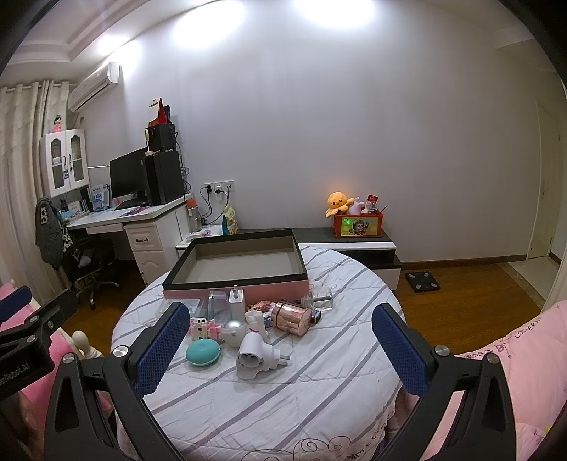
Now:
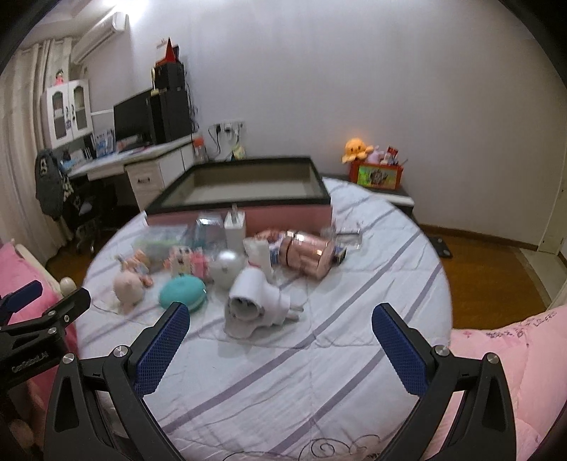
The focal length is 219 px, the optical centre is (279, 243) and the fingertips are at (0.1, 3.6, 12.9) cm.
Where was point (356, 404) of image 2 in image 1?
[330, 415]
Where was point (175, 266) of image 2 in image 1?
[195, 332]
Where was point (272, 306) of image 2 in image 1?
[268, 357]
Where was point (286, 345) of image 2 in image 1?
[279, 381]
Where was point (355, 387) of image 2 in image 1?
[328, 404]
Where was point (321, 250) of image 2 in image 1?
[301, 315]
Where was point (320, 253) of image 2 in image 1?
[300, 317]
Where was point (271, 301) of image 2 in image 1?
[267, 354]
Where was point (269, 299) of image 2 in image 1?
[266, 352]
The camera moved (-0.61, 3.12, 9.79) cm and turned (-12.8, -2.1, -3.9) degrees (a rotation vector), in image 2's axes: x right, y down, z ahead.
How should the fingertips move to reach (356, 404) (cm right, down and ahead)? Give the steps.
Match in image 1: (330, 415)
Lens distortion: too large to triangulate
Estimated depth ~ 12.4 cm
Right of the camera ~ 5.8 cm
Down from the camera ~ 12.0 cm
Offset = (right, down, depth) - fingertips = (5.8, 12.0, 12.4) - (0.1, 3.6, 12.9) = (5.7, 8.4, -0.5) cm
If I closed now, would that point be between the fingertips? no
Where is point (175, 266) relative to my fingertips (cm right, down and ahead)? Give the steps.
Match in image 1: (195, 332)
Lens distortion: too large to triangulate
Estimated depth ~ 22.6 cm
Right of the camera ~ -11.6 cm
Down from the camera ~ 2.5 cm
Offset = (right, down, depth) - fingertips = (-11.6, 2.5, 22.6) - (0.1, 3.6, 12.9) = (-11.7, -1.1, 9.7) cm
If I closed now, would that point be between the fingertips? no
